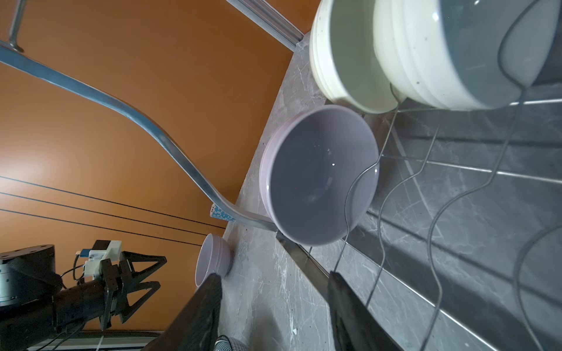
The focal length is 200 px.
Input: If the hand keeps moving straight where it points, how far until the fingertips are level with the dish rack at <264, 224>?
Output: 0.116 metres
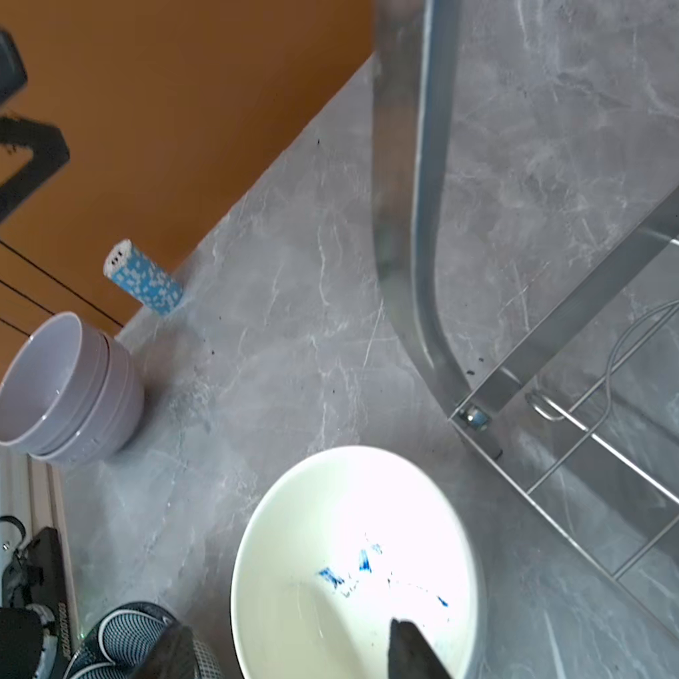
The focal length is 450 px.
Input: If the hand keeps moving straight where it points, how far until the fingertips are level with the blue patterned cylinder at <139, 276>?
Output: 0.370 metres
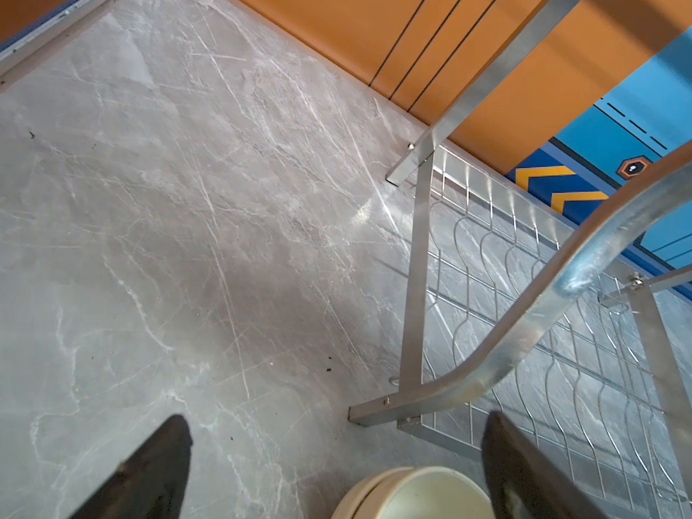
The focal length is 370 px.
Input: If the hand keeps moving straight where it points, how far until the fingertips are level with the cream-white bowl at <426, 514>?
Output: 0.069 metres
